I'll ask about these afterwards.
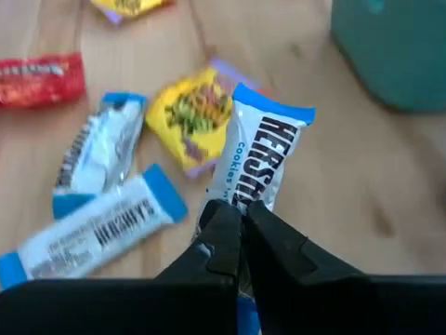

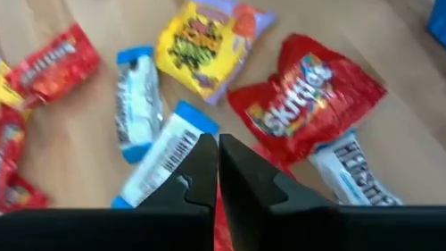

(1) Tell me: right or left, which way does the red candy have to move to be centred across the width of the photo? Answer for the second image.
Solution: left
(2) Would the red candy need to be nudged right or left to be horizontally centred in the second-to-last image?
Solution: right
